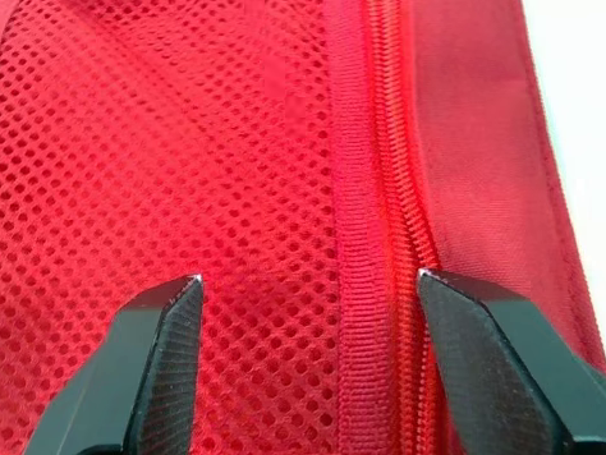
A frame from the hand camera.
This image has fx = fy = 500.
What's the camera depth reading for the surface at (554,266), in centimeters? Roughly is fine. It's about 11 cm away.
How far does the surface at (373,320) lie from the point of view of this shot, in centimeters? Roughly is fine. Approximately 11 cm.
Compute the norm of the vector from the surface at (338,115) to the surface at (437,426). (Unit: centimeters) Roughly is fine. Just about 7 cm.
If I'm looking through this camera, how far away is the surface at (338,115), in centimeters? Roughly is fine. Its depth is about 13 cm.
nearer the camera? the surface at (375,84) or the surface at (581,307) The surface at (581,307) is closer.
Which sits closer to the camera, the surface at (437,426) or the surface at (128,90), in this frame? The surface at (437,426) is closer.
